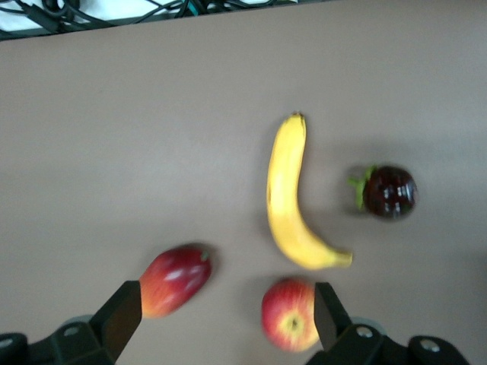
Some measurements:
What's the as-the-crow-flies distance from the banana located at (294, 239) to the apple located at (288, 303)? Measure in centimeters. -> 7
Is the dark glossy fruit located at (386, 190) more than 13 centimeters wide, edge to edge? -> No.
